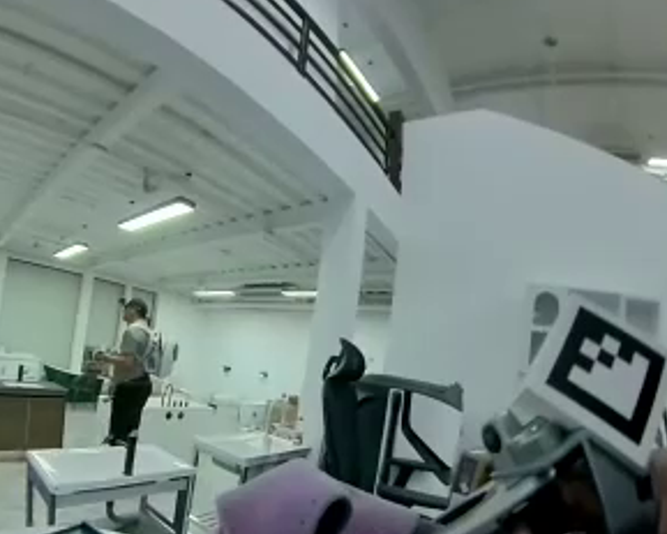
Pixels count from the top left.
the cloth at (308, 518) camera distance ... 0.12 m.
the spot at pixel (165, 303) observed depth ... 4.84 m.
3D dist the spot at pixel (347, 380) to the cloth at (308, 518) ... 1.40 m.
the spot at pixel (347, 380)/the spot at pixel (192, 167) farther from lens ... The spot at pixel (192, 167).
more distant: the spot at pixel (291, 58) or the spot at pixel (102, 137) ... The spot at pixel (291, 58).
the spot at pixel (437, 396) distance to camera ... 1.71 m.
